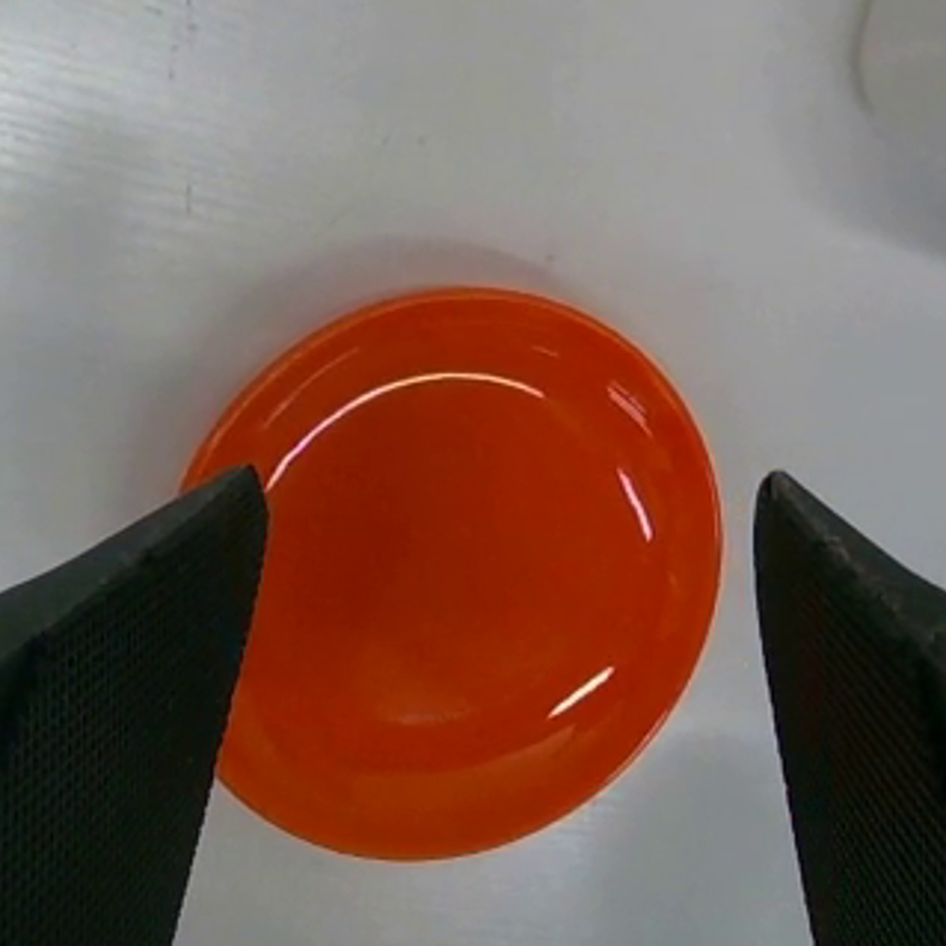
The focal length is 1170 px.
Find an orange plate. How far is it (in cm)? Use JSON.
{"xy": [464, 570], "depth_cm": 30.9}
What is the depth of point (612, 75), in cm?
31.3
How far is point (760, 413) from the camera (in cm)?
34.5
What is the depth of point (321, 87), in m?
0.285
